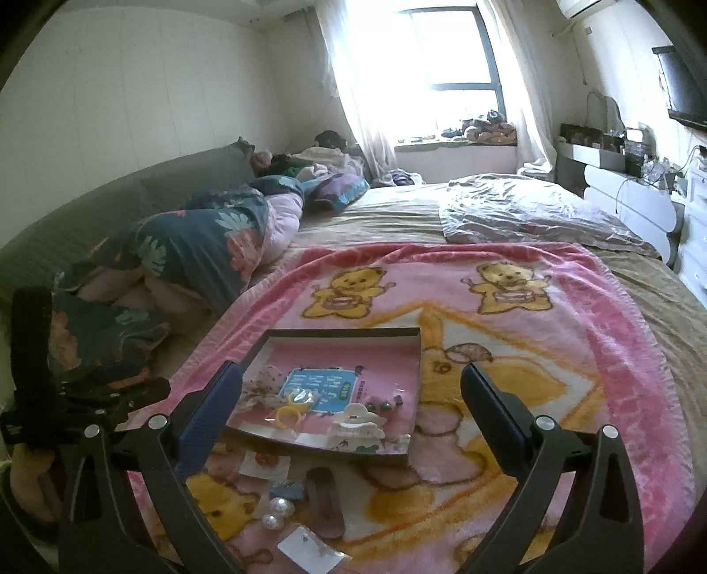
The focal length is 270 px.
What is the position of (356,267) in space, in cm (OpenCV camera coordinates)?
(1.7, -6.3, 75.2)

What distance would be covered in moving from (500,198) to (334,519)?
1.311m

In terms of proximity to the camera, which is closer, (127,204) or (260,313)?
(260,313)

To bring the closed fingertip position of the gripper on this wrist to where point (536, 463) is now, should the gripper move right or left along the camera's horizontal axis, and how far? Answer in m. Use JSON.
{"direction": "right", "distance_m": 0.048}

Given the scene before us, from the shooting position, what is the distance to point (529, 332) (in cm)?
39.6

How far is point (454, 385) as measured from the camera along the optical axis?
35.9 centimetres

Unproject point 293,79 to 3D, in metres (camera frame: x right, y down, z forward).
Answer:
(-0.642, -2.350, 2.308)

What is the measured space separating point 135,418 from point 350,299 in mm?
556

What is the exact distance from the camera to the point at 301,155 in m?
2.244

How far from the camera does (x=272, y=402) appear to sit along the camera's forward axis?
378mm

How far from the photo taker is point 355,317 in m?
0.558

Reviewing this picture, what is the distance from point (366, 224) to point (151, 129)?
162.3cm

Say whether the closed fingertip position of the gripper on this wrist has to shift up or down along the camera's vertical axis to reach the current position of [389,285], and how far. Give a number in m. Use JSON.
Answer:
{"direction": "up", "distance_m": 0.049}

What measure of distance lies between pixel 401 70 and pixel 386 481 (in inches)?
140.18

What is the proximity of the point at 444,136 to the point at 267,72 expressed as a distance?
2.138 m

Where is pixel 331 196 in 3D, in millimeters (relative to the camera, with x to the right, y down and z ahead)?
(-101, -486, 1347)

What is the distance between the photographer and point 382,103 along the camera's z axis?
2.361 metres

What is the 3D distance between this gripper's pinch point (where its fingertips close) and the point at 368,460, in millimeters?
218

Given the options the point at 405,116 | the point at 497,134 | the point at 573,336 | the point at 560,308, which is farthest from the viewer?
the point at 405,116

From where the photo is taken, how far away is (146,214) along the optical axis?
1.112 m

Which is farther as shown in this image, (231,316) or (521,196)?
(521,196)

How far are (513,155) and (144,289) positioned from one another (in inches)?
120.47

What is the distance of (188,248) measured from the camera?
56.2 centimetres

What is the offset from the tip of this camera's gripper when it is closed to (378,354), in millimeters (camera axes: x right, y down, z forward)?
(46, 73, 319)

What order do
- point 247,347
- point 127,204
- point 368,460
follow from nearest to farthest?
point 368,460 → point 247,347 → point 127,204

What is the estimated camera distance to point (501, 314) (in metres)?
0.458

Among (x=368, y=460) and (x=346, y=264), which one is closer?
(x=368, y=460)
